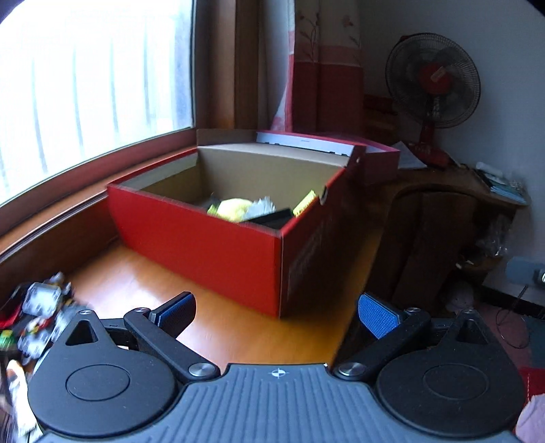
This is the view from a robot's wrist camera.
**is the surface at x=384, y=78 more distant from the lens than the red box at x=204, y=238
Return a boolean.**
true

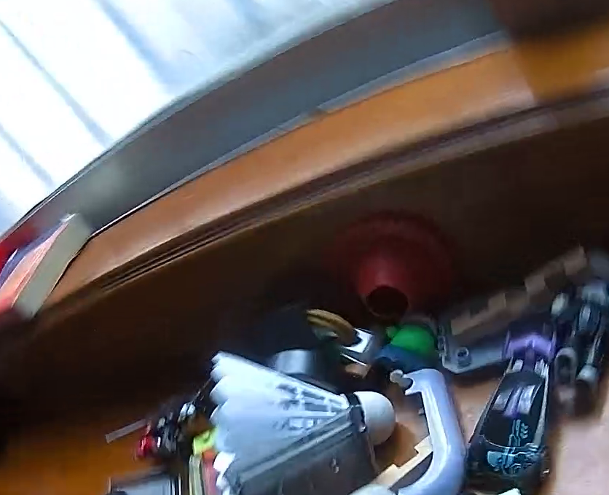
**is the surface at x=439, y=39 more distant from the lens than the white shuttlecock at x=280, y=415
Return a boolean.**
true

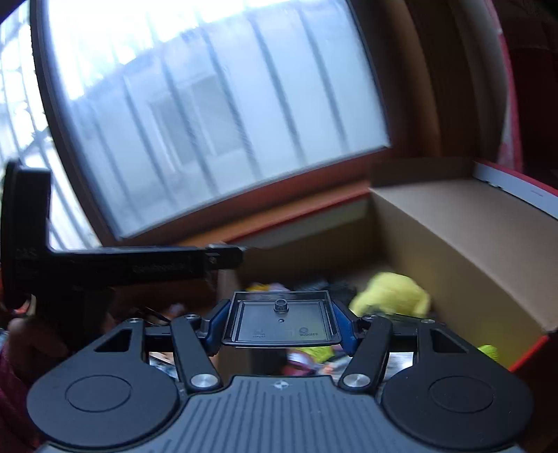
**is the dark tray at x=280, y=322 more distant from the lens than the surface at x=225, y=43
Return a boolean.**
false

